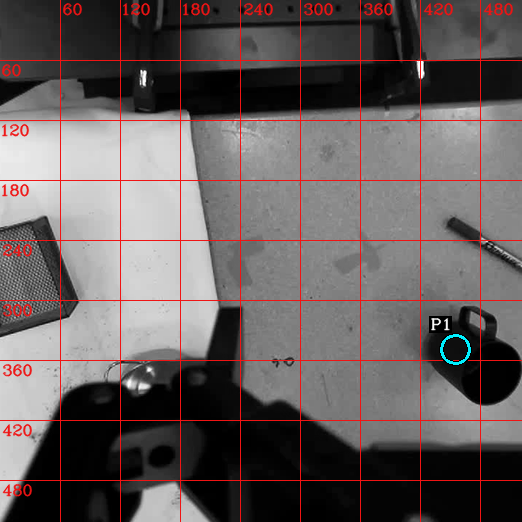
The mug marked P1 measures 8 cm across.
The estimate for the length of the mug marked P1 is 12 cm.
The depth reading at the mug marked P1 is 67 cm.
